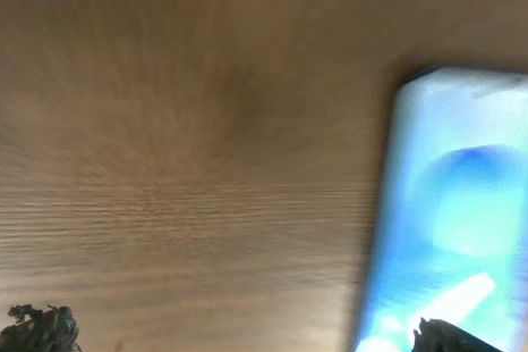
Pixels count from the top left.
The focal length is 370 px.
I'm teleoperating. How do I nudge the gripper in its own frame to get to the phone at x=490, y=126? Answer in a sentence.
The fingertips need to go 101 mm to the right, 34 mm up and 82 mm forward.
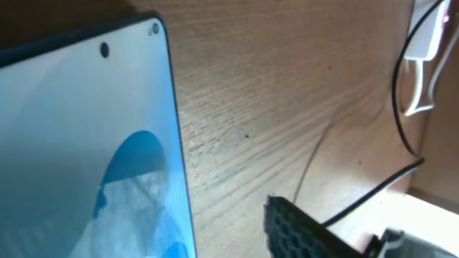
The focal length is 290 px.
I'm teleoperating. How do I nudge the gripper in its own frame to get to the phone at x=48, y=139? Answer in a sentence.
The fingertips need to go 32 mm to the left, 36 mm up and 14 mm back.
